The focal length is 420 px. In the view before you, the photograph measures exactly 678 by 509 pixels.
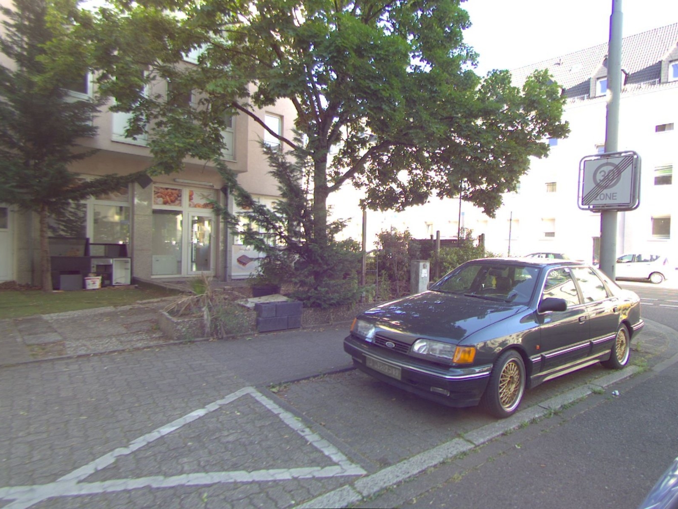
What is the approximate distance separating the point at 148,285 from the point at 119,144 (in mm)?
3838

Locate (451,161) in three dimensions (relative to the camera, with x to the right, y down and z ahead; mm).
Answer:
(2443, -1932, 9033)

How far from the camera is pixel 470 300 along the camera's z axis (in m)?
4.35

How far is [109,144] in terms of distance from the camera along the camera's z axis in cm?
1163

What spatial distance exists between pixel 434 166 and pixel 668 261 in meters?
17.1

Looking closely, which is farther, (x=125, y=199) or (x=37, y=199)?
(x=125, y=199)

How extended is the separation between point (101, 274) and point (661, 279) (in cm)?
2522

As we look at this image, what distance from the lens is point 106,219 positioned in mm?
17348

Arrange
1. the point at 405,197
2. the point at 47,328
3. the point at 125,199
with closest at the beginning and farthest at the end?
the point at 47,328, the point at 125,199, the point at 405,197

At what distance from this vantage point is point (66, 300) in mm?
8972

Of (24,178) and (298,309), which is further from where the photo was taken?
(24,178)

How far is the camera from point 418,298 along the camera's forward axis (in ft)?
15.5

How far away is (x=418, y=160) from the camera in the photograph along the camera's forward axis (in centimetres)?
1267

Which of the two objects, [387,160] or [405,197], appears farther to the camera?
[405,197]

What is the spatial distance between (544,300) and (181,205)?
12.5m

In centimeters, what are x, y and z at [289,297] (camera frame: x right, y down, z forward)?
(-82, 69, 706)

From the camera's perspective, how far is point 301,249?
7.26 meters

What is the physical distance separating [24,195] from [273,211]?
20.5 ft

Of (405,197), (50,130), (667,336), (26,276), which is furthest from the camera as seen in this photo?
(405,197)

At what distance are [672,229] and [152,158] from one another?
2849cm

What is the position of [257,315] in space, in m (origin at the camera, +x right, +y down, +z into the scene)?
(-1.25, 0.90, 6.52)

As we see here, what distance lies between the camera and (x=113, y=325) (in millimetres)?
6486

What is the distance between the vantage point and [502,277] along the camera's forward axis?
4834 mm
